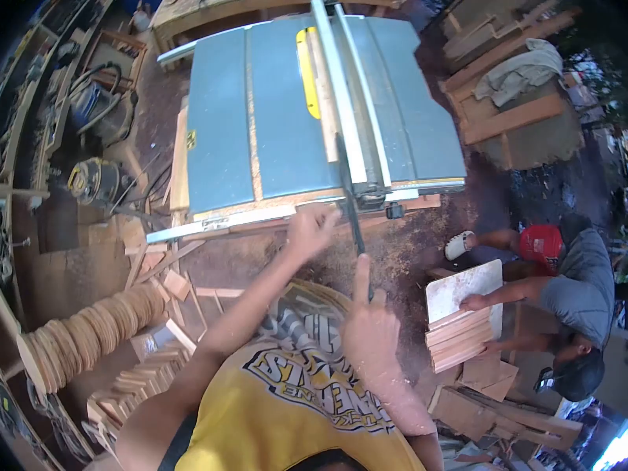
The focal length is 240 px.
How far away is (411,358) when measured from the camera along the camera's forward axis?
146.7 centimetres

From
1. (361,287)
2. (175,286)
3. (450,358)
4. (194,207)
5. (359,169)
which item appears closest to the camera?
(361,287)

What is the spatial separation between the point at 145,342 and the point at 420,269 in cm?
178.1

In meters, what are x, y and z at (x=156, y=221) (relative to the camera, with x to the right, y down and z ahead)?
(-1.017, -0.101, 1.324)

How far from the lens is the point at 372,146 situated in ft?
1.641

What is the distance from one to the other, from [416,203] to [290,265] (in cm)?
60.6

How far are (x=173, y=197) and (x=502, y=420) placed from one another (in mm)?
2213

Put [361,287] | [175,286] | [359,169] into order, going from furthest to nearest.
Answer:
[175,286] > [359,169] > [361,287]

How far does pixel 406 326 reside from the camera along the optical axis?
1.441 meters

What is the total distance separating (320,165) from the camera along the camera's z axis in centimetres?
50.3

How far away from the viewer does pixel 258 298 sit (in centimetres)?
39.9

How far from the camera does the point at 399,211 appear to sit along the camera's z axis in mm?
552

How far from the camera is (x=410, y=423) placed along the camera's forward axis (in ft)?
0.898

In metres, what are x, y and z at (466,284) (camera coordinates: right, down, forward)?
(0.732, 0.226, 0.978)

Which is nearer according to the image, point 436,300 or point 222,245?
point 436,300

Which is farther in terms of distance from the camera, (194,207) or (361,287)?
(194,207)

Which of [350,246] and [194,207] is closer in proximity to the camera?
[194,207]

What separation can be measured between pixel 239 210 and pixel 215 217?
0.057 m

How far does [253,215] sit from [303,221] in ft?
0.494

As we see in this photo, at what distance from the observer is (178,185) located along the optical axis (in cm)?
75.2

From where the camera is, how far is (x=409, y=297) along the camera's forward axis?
140.3cm

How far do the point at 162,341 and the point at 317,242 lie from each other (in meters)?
1.342

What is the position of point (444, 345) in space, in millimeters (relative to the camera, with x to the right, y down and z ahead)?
(609, 512, 927)
